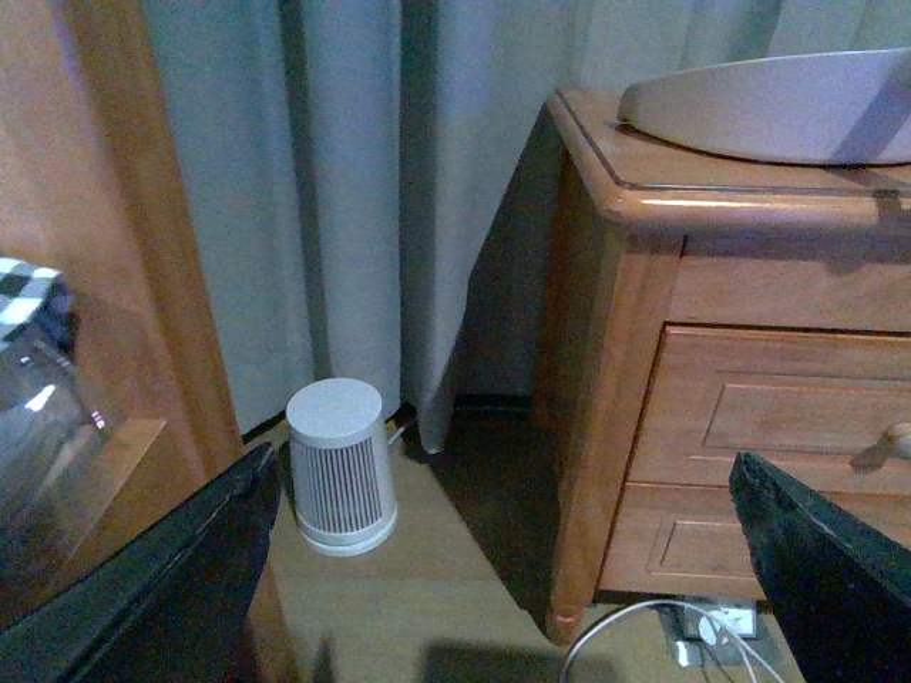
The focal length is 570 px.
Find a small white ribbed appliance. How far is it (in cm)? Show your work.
Location: (343, 466)
Edges: (327, 378), (352, 554)
Span in pixels = sqrt((352 - 327)^2 + (554 - 378)^2) = 178 px
True span: about 23.0 cm
Distance from the camera = focal length * true span / span in pixels = 570 * 23.0 / 178 = 73.7 cm
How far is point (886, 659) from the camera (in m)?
0.07
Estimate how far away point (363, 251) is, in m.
0.67
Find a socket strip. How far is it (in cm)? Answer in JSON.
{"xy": [706, 626], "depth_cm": 59.7}
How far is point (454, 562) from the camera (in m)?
0.72
